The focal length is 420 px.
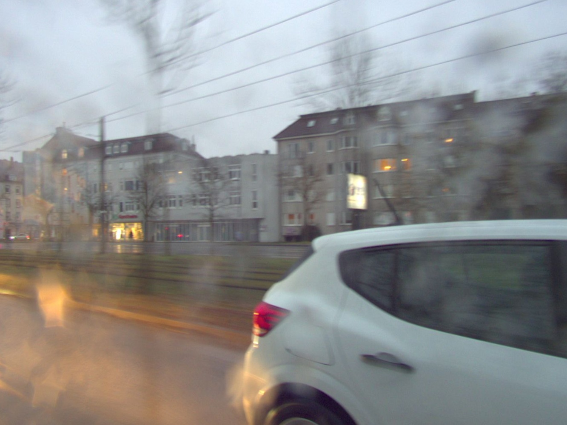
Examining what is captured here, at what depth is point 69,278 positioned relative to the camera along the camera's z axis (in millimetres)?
12059

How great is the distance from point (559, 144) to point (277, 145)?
33.7m

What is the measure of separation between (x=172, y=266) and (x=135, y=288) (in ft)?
23.1

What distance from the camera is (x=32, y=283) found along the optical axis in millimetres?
10193

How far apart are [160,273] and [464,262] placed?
12509mm

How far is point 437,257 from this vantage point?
2025 mm

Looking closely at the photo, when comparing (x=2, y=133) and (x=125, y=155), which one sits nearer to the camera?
(x=2, y=133)

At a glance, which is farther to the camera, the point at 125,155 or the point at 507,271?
the point at 125,155

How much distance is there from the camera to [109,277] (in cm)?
1222

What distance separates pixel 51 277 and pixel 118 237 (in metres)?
58.2

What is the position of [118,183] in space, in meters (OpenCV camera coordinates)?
(-27.33, -4.72, 67.36)

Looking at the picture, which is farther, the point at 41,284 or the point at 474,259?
the point at 41,284

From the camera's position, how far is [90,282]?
1083 cm

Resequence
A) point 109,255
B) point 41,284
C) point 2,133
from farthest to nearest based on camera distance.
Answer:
point 109,255 → point 2,133 → point 41,284

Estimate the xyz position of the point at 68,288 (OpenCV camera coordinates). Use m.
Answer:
(-4.80, 1.65, 8.94)

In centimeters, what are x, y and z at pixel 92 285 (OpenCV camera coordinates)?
(-481, 177, 1013)

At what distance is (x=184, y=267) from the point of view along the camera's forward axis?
1605 cm

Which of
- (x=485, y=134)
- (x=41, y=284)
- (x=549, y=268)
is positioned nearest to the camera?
(x=549, y=268)

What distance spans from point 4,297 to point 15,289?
0.34m

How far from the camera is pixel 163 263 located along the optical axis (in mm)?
18165

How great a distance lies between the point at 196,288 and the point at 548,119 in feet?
78.6

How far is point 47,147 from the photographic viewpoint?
74.9m

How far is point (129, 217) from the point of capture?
217ft
